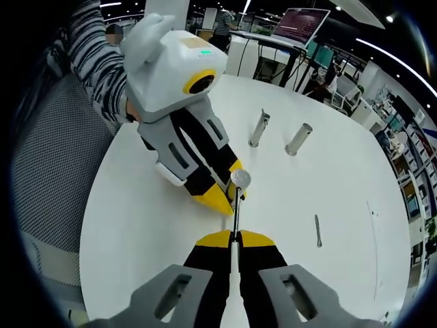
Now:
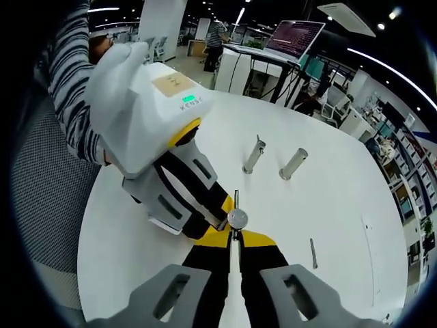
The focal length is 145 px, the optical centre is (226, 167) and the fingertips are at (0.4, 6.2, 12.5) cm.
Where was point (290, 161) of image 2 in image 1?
[296, 136]
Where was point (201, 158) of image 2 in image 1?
[215, 119]
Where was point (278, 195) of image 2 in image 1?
[282, 168]
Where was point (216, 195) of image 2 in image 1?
[225, 156]
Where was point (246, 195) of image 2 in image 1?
[251, 166]
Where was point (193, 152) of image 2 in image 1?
[208, 113]
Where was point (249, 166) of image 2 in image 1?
[255, 139]
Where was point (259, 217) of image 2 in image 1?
[264, 189]
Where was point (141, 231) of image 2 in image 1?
[150, 197]
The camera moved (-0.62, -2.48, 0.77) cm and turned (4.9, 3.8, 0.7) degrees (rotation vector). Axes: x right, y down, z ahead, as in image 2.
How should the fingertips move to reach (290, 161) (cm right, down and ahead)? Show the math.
In image 1: (296, 136)
Lens distortion: too large to triangulate
Depth by eye ≈ 23.4 cm
Right of the camera ≈ 11.1 cm
Down from the camera ≈ -1.1 cm
From the fingertips = (right, down, depth) - fingertips = (11.1, -1.1, 23.4) - (0.4, 6.2, 12.5) = (10.7, -7.3, 10.9) cm
Is that point where the fingertips would close? no
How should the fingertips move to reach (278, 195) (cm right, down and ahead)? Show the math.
In image 1: (282, 168)
Lens distortion: too large to triangulate
Depth by eye ≈ 22.8 cm
Right of the camera ≈ 8.6 cm
Down from the camera ≈ 4.6 cm
From the fingertips = (right, down, depth) - fingertips = (8.6, 4.6, 22.8) - (0.4, 6.2, 12.5) = (8.2, -1.6, 10.3) cm
Is that point where the fingertips would close? no
